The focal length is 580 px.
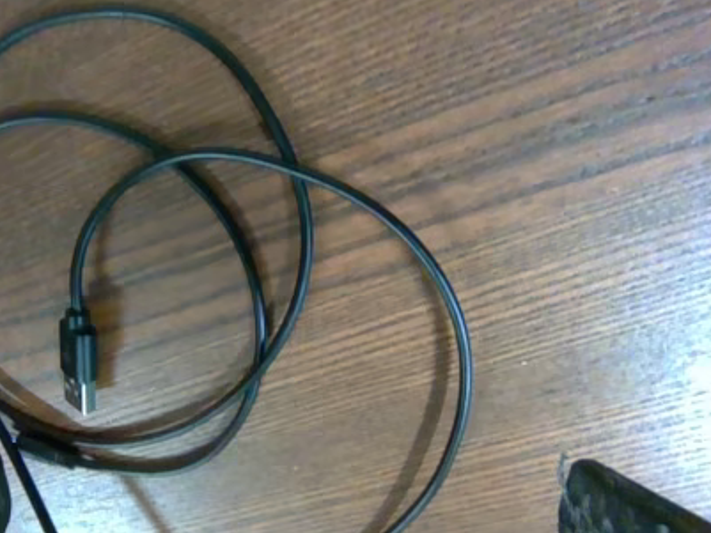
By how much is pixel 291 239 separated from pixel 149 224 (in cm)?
4.3

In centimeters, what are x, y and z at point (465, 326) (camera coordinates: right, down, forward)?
(2.9, 1.6, 15.9)

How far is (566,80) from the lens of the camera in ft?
0.493

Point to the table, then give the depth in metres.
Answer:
(649, 167), 0.154 metres

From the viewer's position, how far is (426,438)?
17.8 cm

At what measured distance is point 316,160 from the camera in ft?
0.521

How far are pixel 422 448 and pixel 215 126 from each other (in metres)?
0.114

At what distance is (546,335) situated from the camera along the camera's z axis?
167 mm

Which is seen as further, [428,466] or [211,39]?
[428,466]

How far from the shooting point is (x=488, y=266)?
16.3 centimetres

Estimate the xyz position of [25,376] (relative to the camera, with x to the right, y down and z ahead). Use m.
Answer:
(-0.112, 0.037, 0.183)

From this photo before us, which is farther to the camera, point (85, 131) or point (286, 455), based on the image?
point (286, 455)

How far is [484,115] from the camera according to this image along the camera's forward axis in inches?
6.04

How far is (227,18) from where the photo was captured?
0.151 m

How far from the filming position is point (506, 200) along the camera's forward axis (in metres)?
0.158

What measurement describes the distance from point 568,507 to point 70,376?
5.73 inches

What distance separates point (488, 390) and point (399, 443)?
0.032 m
